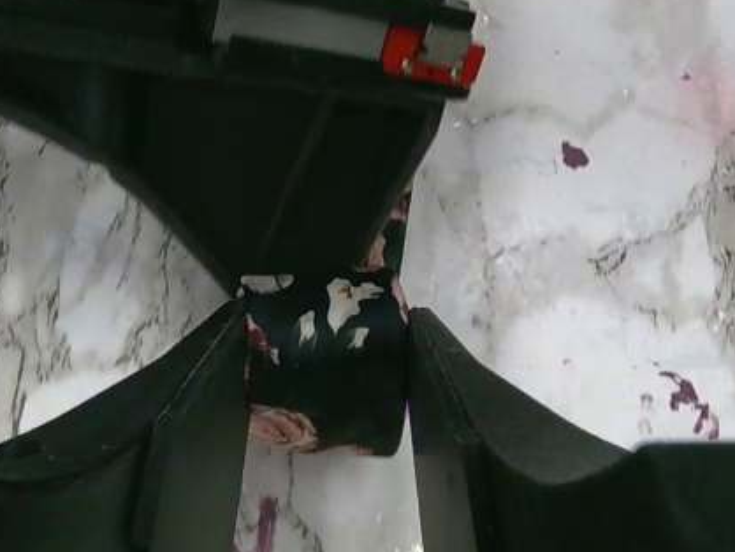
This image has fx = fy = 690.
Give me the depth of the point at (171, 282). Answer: 18.9 cm
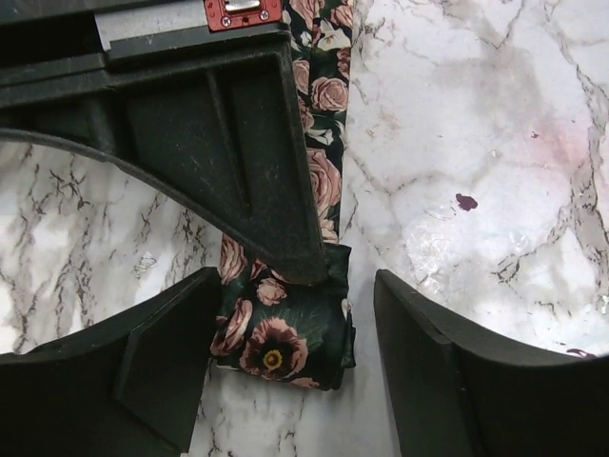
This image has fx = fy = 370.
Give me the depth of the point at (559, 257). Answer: 15.6 cm
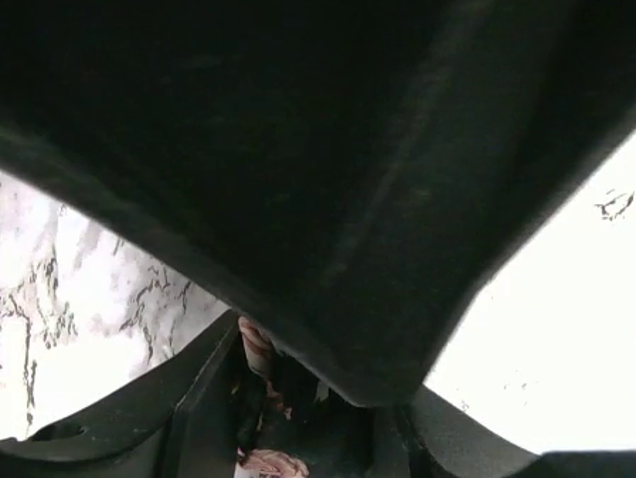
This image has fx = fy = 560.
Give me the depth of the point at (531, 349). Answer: 15.9 cm
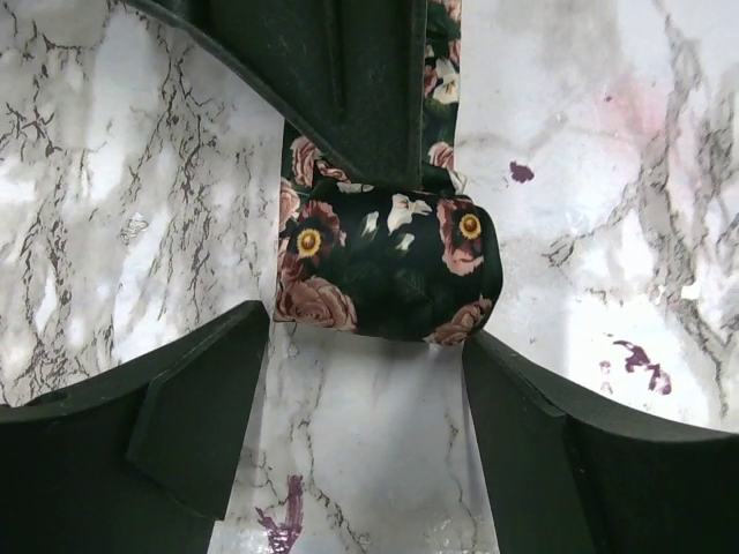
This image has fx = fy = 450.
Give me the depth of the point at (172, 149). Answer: 16.3 cm
